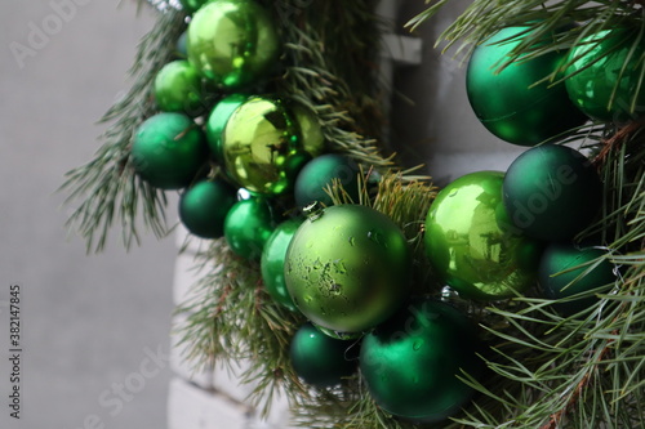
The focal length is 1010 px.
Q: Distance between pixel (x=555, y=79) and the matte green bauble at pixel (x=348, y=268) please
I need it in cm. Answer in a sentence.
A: The real-world distance between pixel (x=555, y=79) and the matte green bauble at pixel (x=348, y=268) is approximately 12.7 cm.
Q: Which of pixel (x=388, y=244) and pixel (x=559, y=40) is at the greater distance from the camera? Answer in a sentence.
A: Given pixel (x=388, y=244) and pixel (x=559, y=40), the farther one from the lens is pixel (x=388, y=244).
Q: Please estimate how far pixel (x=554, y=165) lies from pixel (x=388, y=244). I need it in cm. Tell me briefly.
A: The Euclidean distance from pixel (x=554, y=165) to pixel (x=388, y=244) measures 9.1 cm.
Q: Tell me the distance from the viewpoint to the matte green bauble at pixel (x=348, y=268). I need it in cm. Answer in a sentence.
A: The depth of the matte green bauble at pixel (x=348, y=268) is 47.3 cm.
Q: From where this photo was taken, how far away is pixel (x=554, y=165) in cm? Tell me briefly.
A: The depth of pixel (x=554, y=165) is 43.2 cm.
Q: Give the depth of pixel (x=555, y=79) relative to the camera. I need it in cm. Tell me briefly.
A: From the lens, pixel (x=555, y=79) is about 44.4 cm away.
